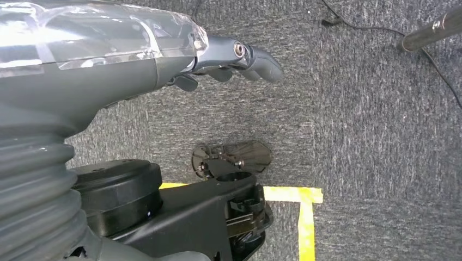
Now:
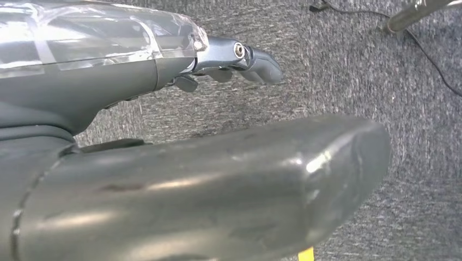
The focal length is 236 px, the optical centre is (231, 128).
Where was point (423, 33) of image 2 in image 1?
[439, 53]
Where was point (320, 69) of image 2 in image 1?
[330, 85]
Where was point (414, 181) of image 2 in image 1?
[423, 203]
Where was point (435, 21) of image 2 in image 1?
[452, 41]
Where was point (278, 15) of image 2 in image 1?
[289, 28]
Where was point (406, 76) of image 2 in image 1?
[419, 96]
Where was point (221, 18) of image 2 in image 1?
[231, 28]
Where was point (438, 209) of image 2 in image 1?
[447, 233]
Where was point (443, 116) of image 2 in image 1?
[456, 138]
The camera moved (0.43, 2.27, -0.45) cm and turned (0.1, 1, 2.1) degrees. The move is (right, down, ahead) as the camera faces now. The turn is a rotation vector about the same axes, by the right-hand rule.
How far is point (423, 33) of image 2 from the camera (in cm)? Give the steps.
Match in image 1: (439, 53)
Lens distortion: small
With the camera's turn undone = (439, 53) rotated by (-0.1, -1, -2.1) degrees = (429, 47)
Parallax in y = 47 − 33 = 14 px
Pixels from centre = 47 − 128 = -81 px
Depth = (focal length × move down − pixels from centre × move ahead) / parallax = (236 × 2.27 − (-81) × (-0.45)) / 14 = (535.72 − 36.45) / 14 = 499.27 / 14 = 35.7 cm
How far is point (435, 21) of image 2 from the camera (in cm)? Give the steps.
Match in image 1: (452, 41)
Lens distortion: small
With the camera's turn undone = (452, 41) rotated by (-0.1, -1, -2.1) degrees = (441, 35)
Parallax in y = 35 − 21 = 14 px
Pixels from centre = 35 − 128 = -93 px
Depth = (focal length × move down − pixels from centre × move ahead) / parallax = (236 × 2.27 − (-93) × (-0.45)) / 14 = (535.72 − 41.85) / 14 = 493.87 / 14 = 35.3 cm
